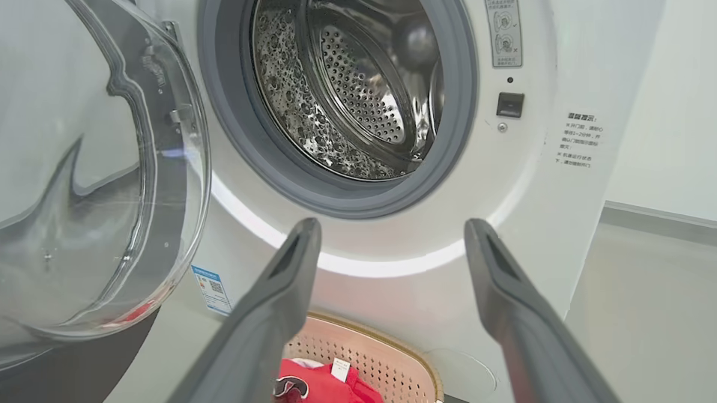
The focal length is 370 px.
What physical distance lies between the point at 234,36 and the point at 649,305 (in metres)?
0.829

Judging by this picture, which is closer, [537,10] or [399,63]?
[537,10]

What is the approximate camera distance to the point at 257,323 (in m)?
0.072

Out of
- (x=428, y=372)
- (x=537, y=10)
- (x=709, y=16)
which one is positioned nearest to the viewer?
(x=537, y=10)

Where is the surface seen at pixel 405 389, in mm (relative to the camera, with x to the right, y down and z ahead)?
(61, 242, 468)

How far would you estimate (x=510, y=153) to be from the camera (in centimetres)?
31.7

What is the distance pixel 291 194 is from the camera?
1.502 ft

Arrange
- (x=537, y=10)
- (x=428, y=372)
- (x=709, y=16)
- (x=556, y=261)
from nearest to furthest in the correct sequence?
1. (x=537, y=10)
2. (x=556, y=261)
3. (x=428, y=372)
4. (x=709, y=16)

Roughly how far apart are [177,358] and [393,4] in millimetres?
692

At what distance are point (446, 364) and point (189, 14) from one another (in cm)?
50.9

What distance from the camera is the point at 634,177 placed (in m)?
0.790

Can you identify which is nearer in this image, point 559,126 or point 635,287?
point 559,126

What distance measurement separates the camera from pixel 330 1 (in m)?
0.646

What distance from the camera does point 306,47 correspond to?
0.692 metres

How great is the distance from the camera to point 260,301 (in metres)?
0.075

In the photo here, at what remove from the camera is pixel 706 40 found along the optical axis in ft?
1.994

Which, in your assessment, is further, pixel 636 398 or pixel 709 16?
pixel 709 16

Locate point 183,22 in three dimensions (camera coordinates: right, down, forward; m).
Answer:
(-0.189, -0.193, 0.398)

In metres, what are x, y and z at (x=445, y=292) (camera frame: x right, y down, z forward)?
(0.098, 0.103, 0.408)

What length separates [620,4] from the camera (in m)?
0.224

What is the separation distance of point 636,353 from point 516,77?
1.849 feet

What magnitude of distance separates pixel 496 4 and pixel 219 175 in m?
0.381

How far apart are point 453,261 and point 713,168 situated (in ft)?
2.413
